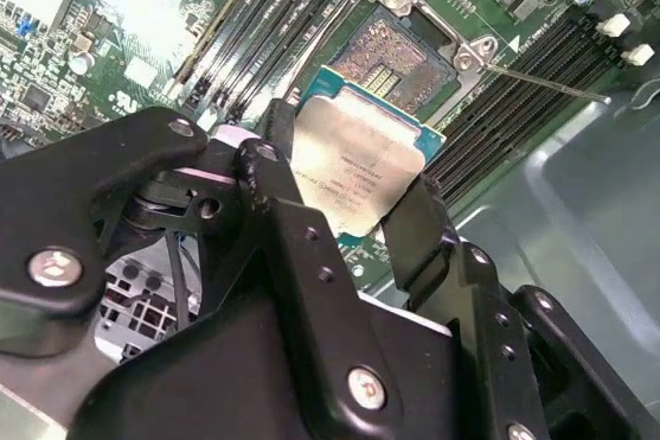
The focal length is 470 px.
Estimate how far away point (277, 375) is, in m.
0.066
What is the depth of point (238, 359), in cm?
6.5
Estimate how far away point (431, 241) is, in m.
0.127
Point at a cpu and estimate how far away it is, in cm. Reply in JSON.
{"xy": [360, 166], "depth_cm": 14.5}
